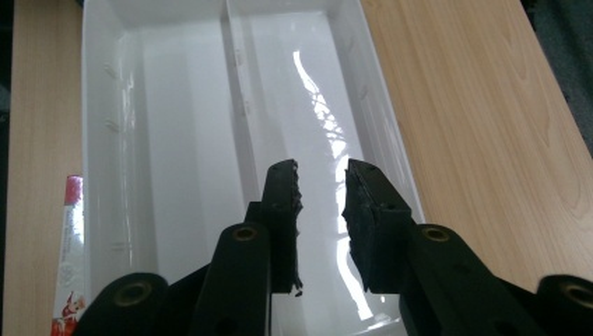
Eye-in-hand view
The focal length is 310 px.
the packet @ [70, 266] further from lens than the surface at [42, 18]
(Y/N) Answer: N.
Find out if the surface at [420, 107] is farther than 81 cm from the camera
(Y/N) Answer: N.
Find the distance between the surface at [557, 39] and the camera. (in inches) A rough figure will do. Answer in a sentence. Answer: Relative to the camera, the surface at [557, 39] sits at a depth of 46 in.
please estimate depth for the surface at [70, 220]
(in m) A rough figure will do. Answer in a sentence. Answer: The estimated depth of the surface at [70, 220] from the camera is 0.25 m.
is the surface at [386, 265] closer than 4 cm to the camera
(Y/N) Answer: N.
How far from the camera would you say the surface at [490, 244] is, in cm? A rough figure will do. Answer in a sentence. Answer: Looking through the camera, the surface at [490, 244] is about 30 cm away.
